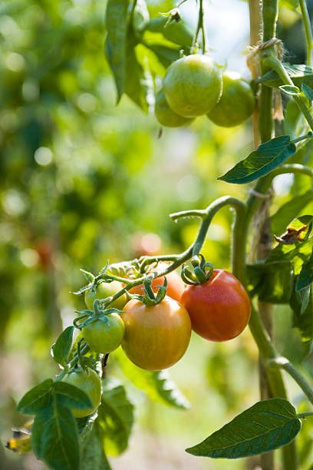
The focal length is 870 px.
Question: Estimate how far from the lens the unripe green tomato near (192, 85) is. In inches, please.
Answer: 24.7

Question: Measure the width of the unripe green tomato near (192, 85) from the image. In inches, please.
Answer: 1.8

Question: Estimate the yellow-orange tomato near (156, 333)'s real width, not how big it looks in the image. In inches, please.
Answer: 1.9

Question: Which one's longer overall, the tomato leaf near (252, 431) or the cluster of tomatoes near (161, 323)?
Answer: cluster of tomatoes

